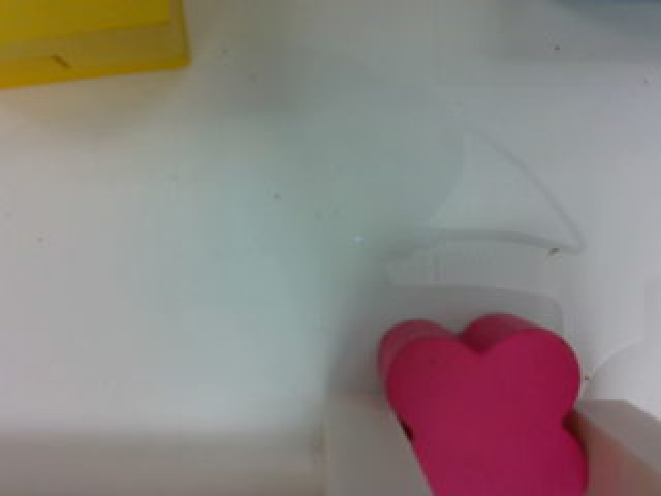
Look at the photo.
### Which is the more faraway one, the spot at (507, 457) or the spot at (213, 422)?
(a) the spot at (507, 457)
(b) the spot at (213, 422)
b

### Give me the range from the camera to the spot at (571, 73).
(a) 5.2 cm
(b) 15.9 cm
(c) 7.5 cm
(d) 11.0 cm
b

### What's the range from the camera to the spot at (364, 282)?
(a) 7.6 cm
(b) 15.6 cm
b

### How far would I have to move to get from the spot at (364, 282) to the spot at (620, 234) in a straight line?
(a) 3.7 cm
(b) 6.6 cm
b

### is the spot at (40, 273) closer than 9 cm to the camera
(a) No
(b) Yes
a

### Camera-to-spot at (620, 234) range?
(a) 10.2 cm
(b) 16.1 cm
b

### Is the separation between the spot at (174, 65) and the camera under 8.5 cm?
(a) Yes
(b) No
b

